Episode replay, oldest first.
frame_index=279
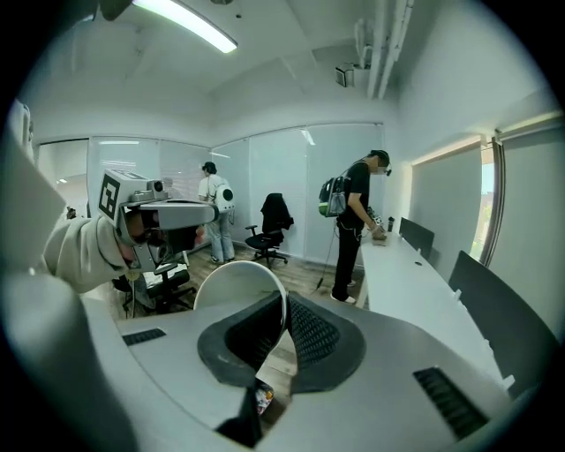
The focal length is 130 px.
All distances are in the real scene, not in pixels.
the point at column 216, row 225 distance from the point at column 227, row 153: 1.63 metres
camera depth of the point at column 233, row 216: 2.88 metres
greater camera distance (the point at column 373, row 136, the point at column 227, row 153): the point at column 227, row 153
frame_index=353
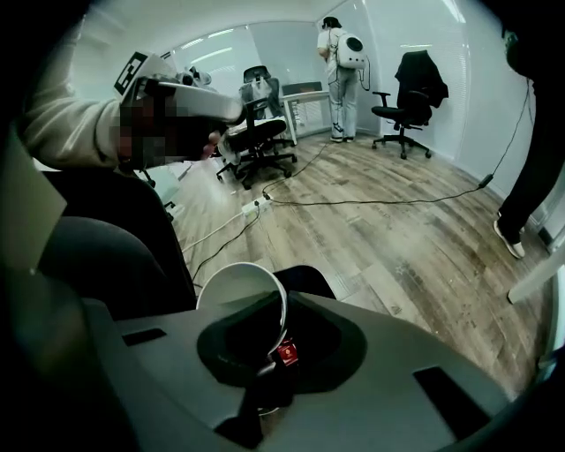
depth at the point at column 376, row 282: 0.40 metres
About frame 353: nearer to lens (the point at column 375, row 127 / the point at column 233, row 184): the point at column 233, row 184
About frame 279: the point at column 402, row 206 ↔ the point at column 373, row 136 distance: 1.09 metres
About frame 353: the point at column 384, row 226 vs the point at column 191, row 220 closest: the point at column 384, row 226
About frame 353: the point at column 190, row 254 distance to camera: 0.74 metres
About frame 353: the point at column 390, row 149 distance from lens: 1.16 metres
